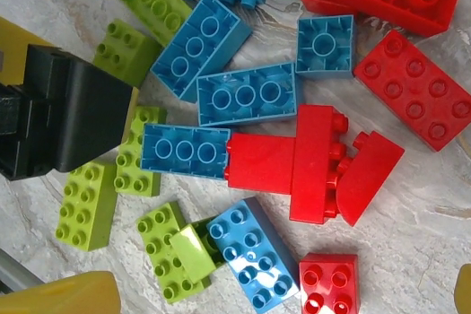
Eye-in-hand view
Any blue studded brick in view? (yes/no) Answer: Yes
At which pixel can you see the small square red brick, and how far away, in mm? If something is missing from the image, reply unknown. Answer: column 328, row 283, 196 millimeters
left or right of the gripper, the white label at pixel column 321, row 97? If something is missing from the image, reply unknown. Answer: unknown
